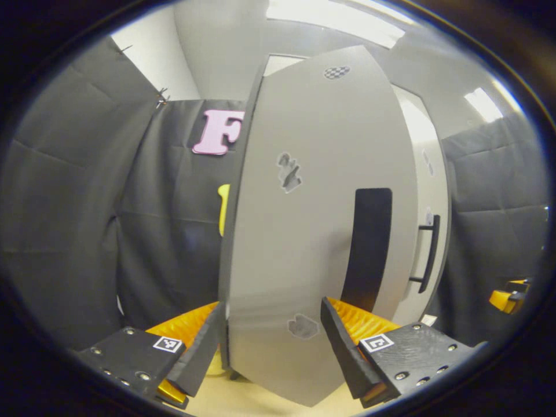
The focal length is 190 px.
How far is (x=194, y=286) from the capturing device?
0.816 meters

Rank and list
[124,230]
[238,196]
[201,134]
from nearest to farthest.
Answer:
[238,196] → [124,230] → [201,134]

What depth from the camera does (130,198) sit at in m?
0.765

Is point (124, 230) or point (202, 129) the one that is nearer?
point (124, 230)

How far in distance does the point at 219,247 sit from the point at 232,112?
3.102 ft

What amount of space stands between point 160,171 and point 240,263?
0.852 m

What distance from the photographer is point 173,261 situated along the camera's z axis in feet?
2.655

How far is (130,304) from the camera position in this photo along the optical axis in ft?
2.175

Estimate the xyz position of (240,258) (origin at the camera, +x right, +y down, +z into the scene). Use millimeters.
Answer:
(-71, 109, 339)

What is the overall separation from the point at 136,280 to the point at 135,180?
62.4cm

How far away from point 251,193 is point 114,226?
2.924 feet

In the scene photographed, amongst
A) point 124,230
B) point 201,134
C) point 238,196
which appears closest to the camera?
point 238,196

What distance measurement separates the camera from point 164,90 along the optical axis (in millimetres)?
931

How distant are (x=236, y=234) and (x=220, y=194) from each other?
633mm

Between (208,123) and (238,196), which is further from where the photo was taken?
(208,123)

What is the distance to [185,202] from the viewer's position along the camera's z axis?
88.0cm

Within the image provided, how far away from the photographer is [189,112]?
3.171 ft

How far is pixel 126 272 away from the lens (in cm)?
69.3

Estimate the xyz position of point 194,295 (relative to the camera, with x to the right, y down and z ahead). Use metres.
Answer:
(-0.436, 0.524, 0.808)

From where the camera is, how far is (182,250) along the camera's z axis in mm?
833

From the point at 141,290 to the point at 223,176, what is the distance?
87.6cm

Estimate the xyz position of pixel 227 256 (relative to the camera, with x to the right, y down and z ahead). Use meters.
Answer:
(-0.102, 0.111, 0.353)
